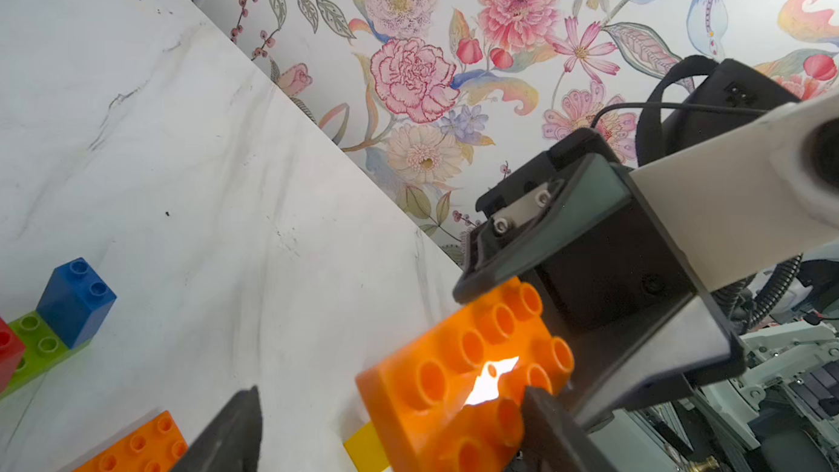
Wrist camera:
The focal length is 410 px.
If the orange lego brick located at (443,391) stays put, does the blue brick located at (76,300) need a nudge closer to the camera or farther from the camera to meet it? closer
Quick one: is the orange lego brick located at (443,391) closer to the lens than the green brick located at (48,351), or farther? closer
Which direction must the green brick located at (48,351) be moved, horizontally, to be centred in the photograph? right
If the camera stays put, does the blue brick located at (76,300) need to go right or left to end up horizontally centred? right
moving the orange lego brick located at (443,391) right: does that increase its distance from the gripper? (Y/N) Y.
